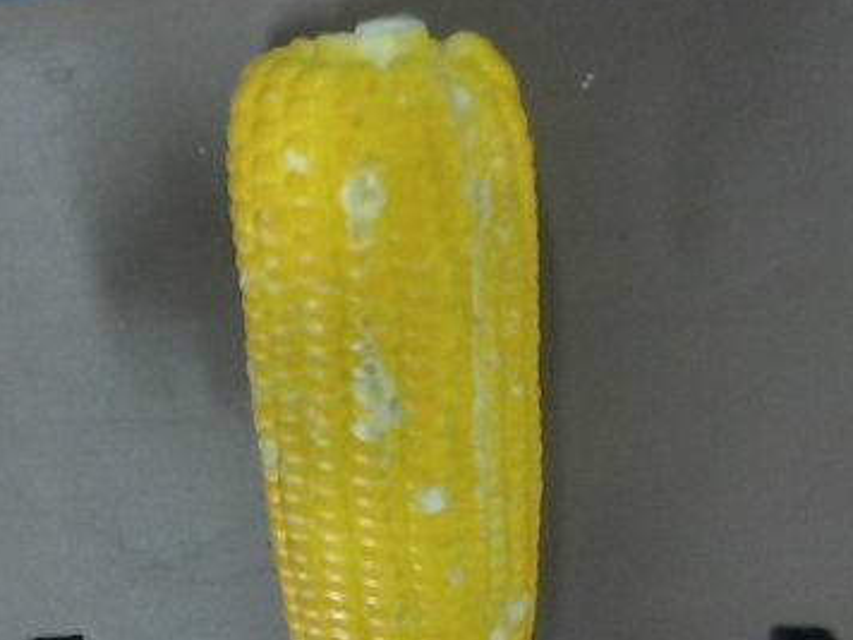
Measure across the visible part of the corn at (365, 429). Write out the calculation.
Physical span ≈ 4.2 cm
Endpoints: (261, 437), (538, 418)
Apparent span = √((538 − 261)² + (437 − 418)²) = 278 px
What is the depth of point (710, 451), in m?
0.204
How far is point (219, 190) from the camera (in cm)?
18.3
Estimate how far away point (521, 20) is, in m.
0.179
